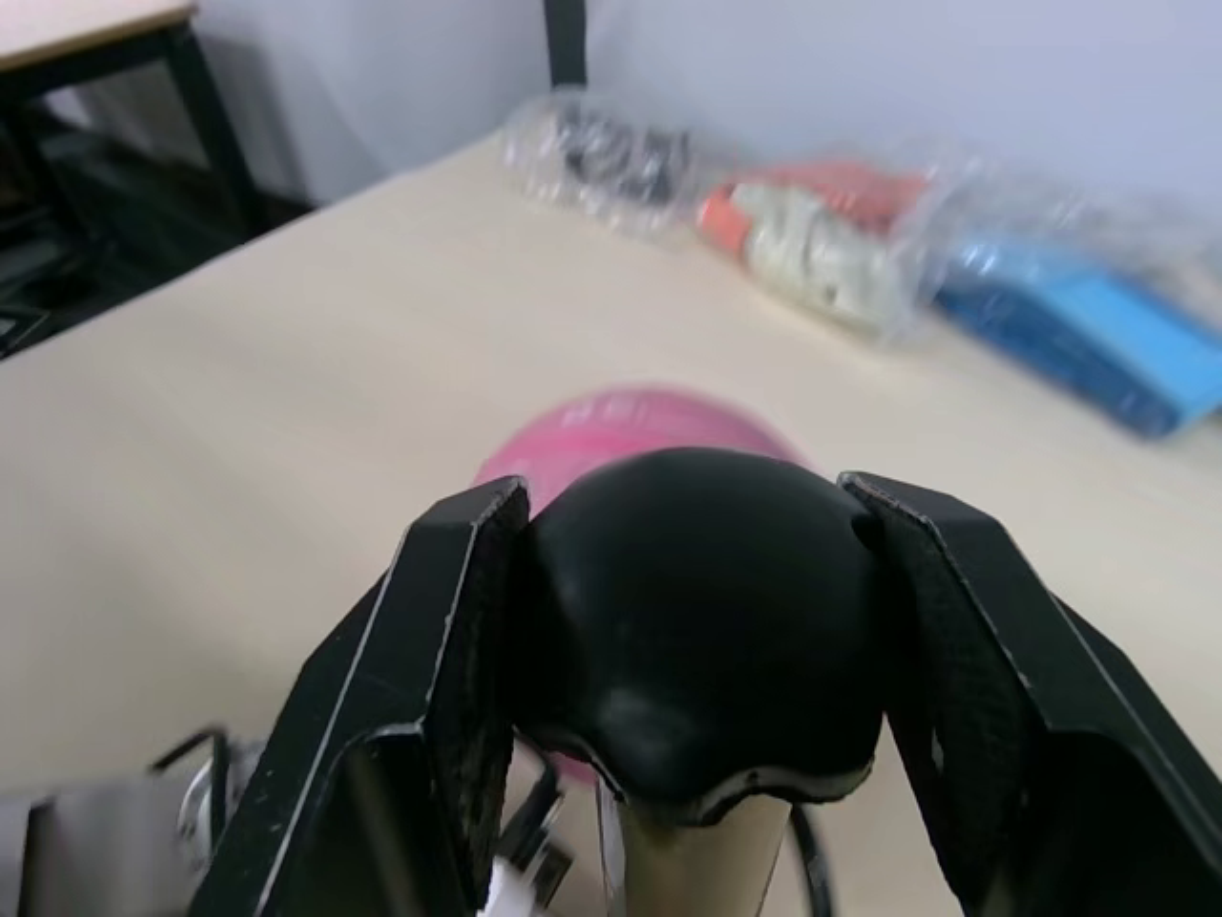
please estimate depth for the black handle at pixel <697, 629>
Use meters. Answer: That's 0.070 meters.
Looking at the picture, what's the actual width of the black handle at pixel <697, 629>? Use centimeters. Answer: Close to 3.7 centimeters.
